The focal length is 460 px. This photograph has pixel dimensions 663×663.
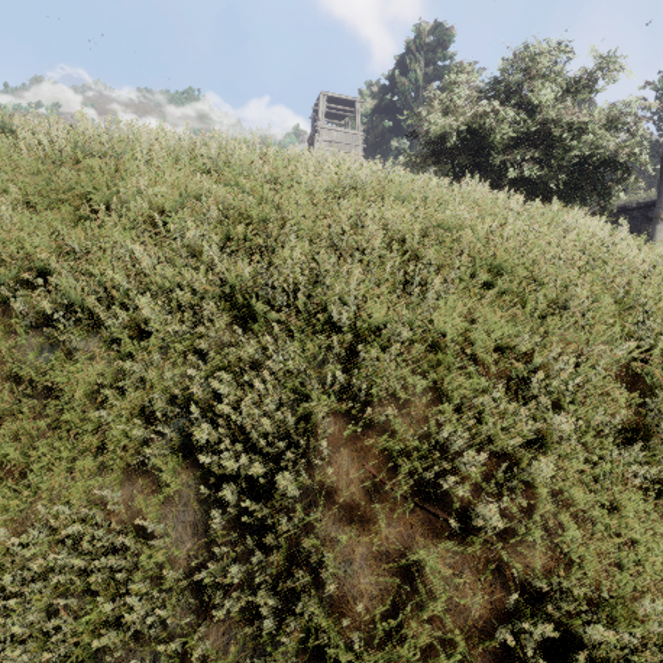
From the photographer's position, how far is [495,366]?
1.96m

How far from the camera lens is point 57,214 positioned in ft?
7.84

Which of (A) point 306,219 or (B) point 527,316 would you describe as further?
(A) point 306,219

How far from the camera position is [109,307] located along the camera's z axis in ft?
7.04

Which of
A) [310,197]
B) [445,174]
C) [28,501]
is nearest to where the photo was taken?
[28,501]

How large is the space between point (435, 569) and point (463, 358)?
0.80 m

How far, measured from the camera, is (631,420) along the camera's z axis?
178 cm

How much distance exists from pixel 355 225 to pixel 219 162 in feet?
3.54

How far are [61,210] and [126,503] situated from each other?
1725mm

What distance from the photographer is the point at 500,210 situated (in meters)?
2.89

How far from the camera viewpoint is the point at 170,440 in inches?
75.2

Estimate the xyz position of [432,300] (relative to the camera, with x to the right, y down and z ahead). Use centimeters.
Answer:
(43, -13, 194)

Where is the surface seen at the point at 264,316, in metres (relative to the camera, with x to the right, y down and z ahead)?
(-0.30, -0.07, 2.13)

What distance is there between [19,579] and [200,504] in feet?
2.09

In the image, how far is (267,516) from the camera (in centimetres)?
169

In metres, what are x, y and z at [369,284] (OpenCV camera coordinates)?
(0.18, -0.22, 2.12)

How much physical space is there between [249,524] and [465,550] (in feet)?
2.58

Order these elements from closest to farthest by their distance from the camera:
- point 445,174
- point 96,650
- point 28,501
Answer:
point 96,650
point 28,501
point 445,174

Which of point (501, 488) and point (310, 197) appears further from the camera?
point (310, 197)

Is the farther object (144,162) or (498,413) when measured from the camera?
(144,162)

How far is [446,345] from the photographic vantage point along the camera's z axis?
6.65 feet

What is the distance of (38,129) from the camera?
3.11m

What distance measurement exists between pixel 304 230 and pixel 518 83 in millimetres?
12444
